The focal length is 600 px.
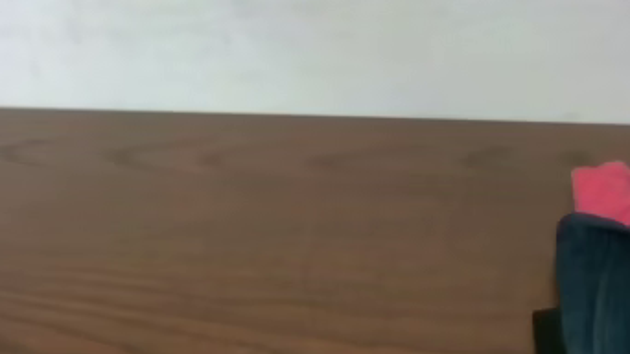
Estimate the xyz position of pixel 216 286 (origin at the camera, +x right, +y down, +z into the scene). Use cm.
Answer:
(-6.2, 7.1, 39.8)

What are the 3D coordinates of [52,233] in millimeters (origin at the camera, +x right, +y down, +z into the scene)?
(-192, 42, 474)

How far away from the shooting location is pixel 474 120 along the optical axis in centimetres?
59.8

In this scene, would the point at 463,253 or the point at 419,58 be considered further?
the point at 419,58

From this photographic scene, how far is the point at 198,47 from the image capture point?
632 mm

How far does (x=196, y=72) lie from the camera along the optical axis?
0.65 metres

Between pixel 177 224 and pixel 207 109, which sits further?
pixel 207 109

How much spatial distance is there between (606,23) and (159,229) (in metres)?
0.43

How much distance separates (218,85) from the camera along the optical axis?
64.8 centimetres

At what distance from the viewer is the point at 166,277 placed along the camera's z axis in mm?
414

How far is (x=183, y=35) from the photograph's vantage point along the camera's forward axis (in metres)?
0.63

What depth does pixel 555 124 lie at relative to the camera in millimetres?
574

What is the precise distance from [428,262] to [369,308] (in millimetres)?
60

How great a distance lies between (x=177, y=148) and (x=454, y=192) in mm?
269

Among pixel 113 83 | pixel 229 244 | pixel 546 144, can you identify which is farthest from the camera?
pixel 113 83

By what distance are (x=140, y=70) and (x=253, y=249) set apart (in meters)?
0.31

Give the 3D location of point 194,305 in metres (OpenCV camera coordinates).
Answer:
(-0.074, 0.080, 0.385)

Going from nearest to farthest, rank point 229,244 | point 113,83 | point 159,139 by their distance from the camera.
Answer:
point 229,244 < point 159,139 < point 113,83

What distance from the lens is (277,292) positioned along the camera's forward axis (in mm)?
388

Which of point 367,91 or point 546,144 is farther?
point 367,91

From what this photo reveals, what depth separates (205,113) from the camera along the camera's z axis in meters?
0.66

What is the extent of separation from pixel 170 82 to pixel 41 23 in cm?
14.0

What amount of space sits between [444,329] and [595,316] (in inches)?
3.39
